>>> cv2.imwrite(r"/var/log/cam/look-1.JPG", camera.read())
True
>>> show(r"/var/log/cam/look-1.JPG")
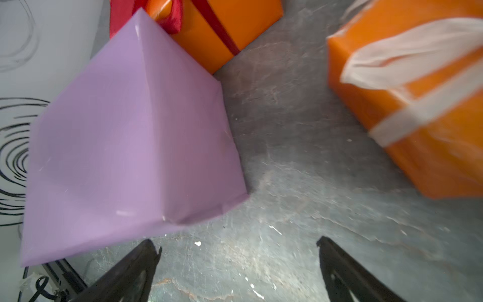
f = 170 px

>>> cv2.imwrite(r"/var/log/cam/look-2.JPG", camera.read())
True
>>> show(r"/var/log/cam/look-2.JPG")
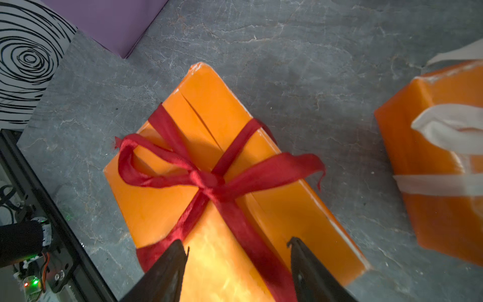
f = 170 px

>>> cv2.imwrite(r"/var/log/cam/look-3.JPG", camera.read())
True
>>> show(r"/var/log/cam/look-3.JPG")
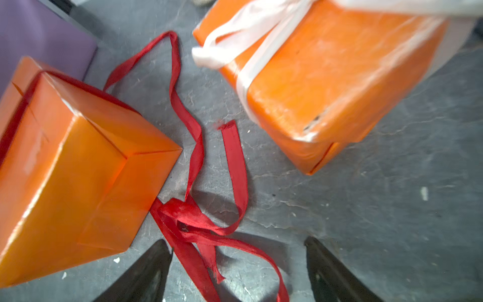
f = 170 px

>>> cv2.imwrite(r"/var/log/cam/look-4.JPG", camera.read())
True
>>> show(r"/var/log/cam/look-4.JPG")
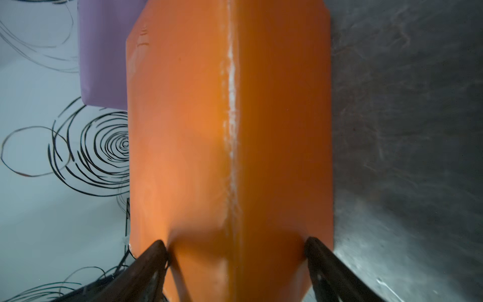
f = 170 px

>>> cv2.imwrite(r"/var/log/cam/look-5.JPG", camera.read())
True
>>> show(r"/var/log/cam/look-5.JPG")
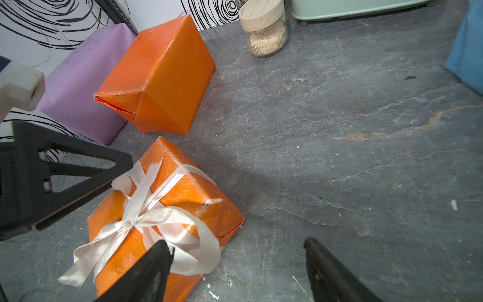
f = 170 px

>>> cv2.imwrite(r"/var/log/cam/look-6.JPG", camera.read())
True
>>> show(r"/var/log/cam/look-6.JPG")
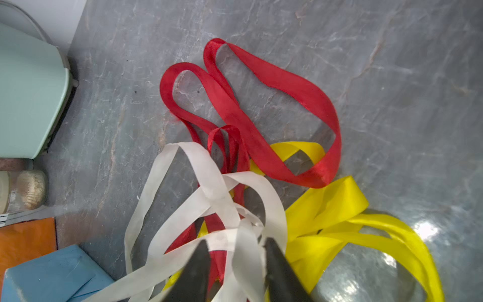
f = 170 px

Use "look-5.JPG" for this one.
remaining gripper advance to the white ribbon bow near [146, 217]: 5.2 centimetres
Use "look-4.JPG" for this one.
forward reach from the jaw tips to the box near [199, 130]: 0.6 centimetres
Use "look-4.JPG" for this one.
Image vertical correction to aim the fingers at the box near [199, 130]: up
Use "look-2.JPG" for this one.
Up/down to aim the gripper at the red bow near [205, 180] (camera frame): up
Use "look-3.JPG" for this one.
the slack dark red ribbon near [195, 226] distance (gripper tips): 8.4 centimetres
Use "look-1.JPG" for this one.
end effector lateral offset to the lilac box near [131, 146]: left: 7.9 centimetres
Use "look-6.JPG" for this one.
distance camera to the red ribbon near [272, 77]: 15.2 centimetres
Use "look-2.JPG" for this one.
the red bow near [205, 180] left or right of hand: left
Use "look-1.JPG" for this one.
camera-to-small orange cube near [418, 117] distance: 9.7 centimetres
